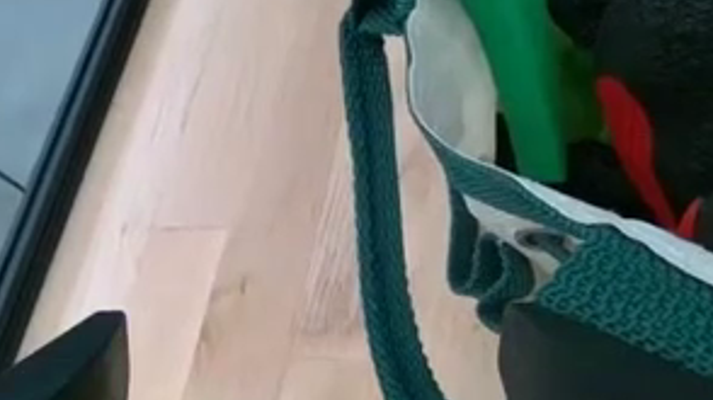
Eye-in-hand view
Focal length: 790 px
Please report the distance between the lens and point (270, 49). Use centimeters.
about 40.4 centimeters
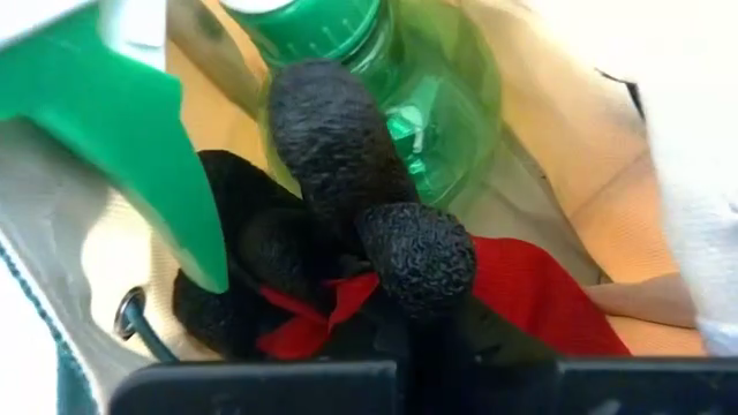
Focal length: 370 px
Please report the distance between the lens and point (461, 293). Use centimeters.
about 7.8 centimeters
